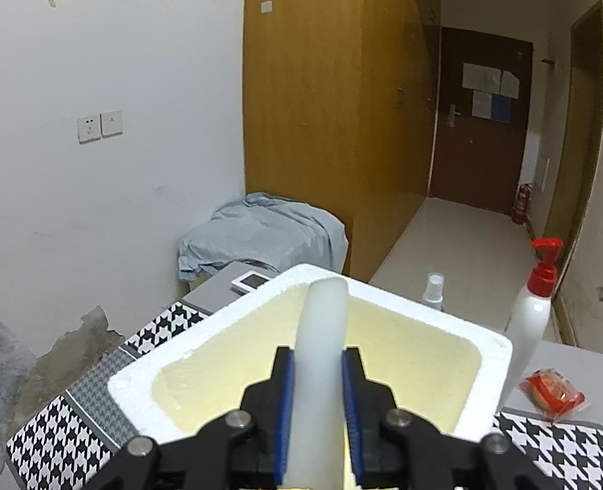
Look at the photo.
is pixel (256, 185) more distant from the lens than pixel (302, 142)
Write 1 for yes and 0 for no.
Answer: 1
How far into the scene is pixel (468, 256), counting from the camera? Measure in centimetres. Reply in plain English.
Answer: The distance between the lens and pixel (468, 256) is 228 centimeters.
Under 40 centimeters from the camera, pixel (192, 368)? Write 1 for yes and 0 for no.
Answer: 1
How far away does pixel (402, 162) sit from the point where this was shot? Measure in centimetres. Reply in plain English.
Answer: In camera coordinates, pixel (402, 162) has a depth of 211 centimeters.
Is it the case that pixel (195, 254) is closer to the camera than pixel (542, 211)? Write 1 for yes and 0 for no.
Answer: 1
